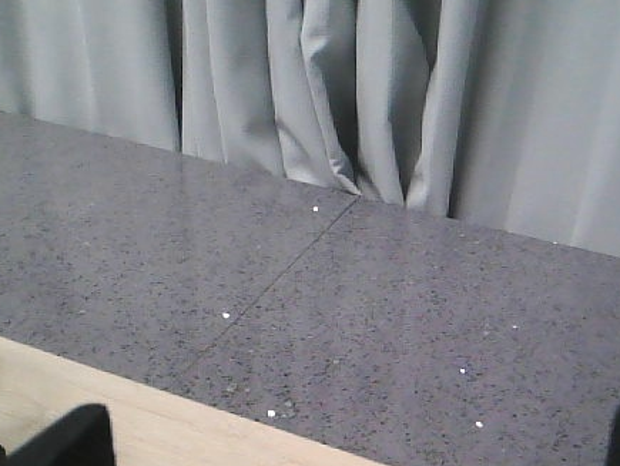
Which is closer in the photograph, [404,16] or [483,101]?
[404,16]

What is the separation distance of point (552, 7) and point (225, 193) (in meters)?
0.325

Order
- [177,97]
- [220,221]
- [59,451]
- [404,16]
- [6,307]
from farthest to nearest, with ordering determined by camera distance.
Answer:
1. [177,97]
2. [220,221]
3. [404,16]
4. [6,307]
5. [59,451]

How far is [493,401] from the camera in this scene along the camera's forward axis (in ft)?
1.356

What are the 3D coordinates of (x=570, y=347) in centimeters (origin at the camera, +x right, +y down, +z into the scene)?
(17.9, 7.8, 46.5)

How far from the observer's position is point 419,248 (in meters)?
0.581

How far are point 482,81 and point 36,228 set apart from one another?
38.8cm

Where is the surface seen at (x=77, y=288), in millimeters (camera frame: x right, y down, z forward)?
(-162, 39, 507)

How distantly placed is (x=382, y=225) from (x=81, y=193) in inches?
10.55

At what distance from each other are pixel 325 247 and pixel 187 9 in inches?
10.25

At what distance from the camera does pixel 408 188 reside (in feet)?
2.140

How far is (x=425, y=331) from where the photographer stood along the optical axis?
0.476m

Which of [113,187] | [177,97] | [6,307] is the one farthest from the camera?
[177,97]

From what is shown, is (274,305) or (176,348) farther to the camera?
(274,305)

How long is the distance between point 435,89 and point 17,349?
14.64 inches

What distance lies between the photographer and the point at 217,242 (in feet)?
1.883

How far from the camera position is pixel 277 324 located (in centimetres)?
47.7

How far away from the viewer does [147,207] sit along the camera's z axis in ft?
2.051

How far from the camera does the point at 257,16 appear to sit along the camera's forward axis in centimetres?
64.6

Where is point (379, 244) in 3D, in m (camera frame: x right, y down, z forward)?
(0.059, 0.010, 0.583)

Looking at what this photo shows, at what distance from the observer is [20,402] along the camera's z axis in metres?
0.377

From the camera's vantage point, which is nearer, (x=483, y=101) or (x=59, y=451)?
(x=59, y=451)

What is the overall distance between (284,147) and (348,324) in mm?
266
